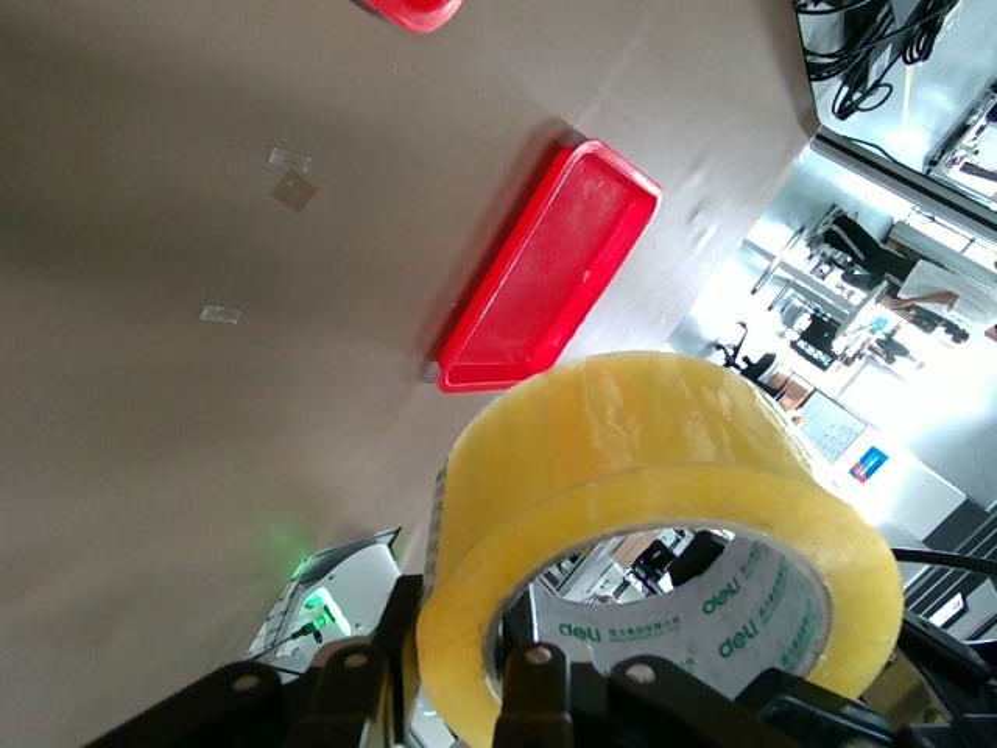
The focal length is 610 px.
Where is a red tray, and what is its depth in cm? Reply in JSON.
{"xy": [589, 209], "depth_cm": 76.9}
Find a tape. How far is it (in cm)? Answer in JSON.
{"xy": [620, 443], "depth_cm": 11.9}
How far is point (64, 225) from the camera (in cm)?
34.7
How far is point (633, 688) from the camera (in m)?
0.10
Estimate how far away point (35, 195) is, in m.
0.33
